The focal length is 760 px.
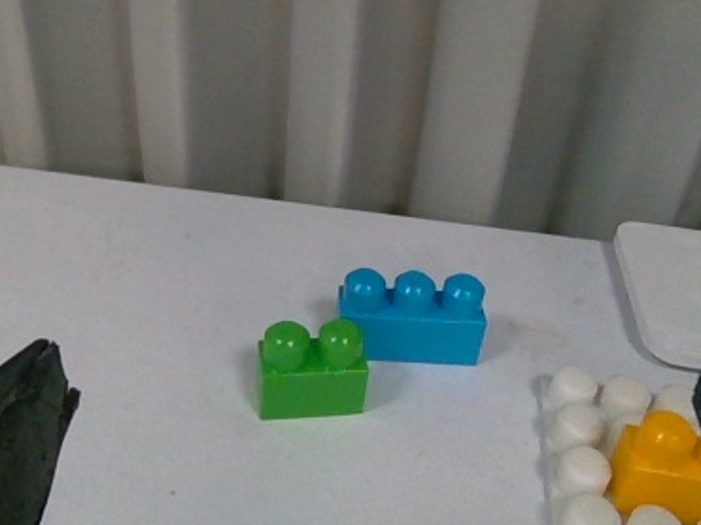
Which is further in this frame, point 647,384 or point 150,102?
point 150,102

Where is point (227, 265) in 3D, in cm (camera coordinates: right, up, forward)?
(-9.8, -0.2, 59.6)

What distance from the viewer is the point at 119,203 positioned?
25.69 inches

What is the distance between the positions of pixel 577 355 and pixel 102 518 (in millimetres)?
333

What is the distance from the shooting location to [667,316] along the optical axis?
56.4 centimetres

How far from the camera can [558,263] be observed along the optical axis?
0.65m

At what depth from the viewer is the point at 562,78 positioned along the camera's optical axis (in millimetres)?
654

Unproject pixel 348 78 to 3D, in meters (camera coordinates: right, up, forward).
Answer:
(-0.002, 0.155, 0.631)

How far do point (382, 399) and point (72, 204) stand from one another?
333mm

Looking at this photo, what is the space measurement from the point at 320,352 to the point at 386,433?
66 millimetres

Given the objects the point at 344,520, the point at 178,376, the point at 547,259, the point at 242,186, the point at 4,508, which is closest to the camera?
the point at 4,508

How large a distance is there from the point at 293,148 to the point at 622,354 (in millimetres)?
328

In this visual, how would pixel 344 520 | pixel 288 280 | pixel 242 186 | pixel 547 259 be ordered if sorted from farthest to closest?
1. pixel 242 186
2. pixel 547 259
3. pixel 288 280
4. pixel 344 520

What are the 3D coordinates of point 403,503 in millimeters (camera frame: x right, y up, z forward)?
(29, -132, 424)

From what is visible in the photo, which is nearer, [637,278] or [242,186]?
[637,278]

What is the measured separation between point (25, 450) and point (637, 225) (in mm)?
650

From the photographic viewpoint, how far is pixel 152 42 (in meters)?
0.63

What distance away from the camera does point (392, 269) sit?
24.25 inches

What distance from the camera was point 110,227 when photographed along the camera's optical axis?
0.62 m

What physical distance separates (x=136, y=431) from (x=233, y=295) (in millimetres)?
145

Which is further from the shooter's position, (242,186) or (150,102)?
(242,186)

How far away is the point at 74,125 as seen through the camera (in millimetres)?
707

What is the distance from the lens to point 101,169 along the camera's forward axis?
28.85 inches
